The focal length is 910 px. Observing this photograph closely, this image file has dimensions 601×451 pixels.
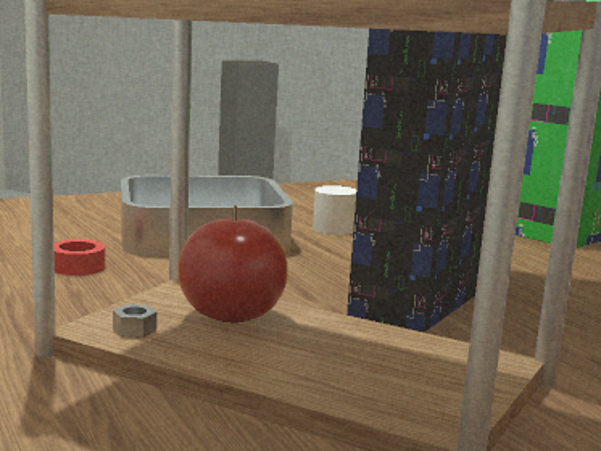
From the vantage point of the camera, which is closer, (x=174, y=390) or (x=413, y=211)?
(x=174, y=390)

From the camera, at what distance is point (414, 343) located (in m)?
0.608

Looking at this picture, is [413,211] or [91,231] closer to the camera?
[413,211]

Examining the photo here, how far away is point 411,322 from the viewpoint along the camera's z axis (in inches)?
26.46

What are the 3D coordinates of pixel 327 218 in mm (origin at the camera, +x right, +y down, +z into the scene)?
(27, -7, 931)

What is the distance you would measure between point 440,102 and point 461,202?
0.300 ft

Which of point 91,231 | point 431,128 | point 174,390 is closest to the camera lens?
point 174,390

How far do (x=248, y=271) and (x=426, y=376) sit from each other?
129mm

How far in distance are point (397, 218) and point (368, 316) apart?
0.261 feet

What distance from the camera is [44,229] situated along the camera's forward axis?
0.559m

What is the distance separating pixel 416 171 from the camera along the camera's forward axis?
649 millimetres

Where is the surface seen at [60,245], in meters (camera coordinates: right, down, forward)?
(-0.208, 0.017, 0.774)

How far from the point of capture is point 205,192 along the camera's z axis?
96.5 centimetres

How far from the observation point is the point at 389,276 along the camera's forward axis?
2.211ft

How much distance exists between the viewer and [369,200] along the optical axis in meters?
0.670

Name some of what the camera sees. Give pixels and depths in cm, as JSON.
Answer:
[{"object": "nut", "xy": [134, 321], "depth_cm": 58.3}]

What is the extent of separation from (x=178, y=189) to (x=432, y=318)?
8.37 inches

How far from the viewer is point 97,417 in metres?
0.501
